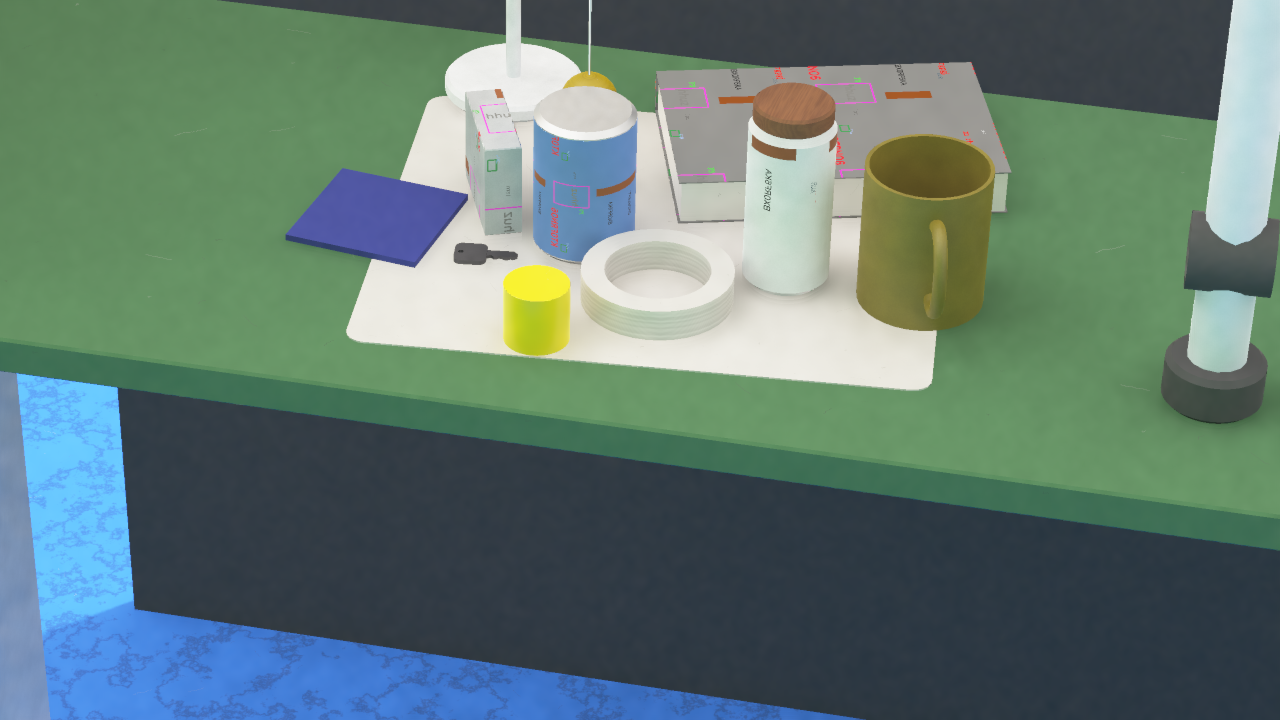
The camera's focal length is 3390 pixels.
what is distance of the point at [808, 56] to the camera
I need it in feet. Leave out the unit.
9.9
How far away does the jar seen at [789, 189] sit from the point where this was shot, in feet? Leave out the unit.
7.7
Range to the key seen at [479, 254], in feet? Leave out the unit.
8.0
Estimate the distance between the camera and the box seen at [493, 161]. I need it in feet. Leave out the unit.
8.0
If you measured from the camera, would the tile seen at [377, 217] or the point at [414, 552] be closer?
tile seen at [377, 217]
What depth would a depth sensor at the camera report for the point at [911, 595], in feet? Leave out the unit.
10.9
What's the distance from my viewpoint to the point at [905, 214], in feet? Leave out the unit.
7.6
